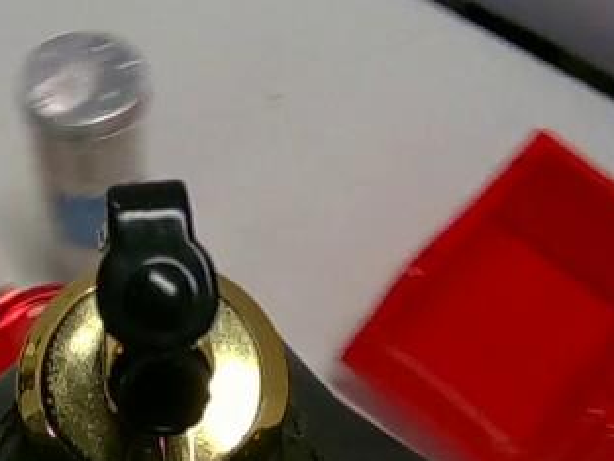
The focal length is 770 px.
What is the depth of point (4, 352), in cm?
29.4
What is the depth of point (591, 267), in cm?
47.0
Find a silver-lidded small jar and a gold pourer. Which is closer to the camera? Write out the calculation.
Silver-lidded small jar: at (87, 83), depth ≈ 35.4 cm
Gold pourer: at (152, 395), depth ≈ 10.1 cm
Comparison: 10.1 < 35.4
Closer: gold pourer
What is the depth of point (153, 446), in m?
0.102
